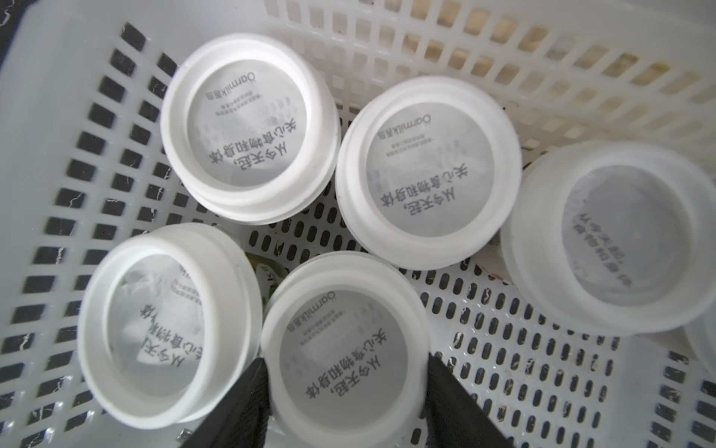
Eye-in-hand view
Is the basket @ [503, 58] at less than 20 cm from the camera?
A) No
B) Yes
=> B)
Report the depth value at the point at [579, 411].
A) 15.9 cm
B) 5.2 cm
C) 7.6 cm
D) 11.0 cm
=> A)
How far off is the point at [160, 90] from whoever took this picture?
A) 11.4 cm
B) 5.5 cm
C) 2.7 cm
D) 23.4 cm
=> A)
What is the depth value of the point at [587, 17]?
A) 8.4 cm
B) 2.1 cm
C) 4.2 cm
D) 1.1 cm
=> A)
Say whether the point at [332, 418] is located less than 5.7 cm from the camera that shot this.
A) No
B) Yes
=> A)
Compute the depth of the point at [599, 189] in camera coordinates.
A) 9.4 cm
B) 5.1 cm
=> A)
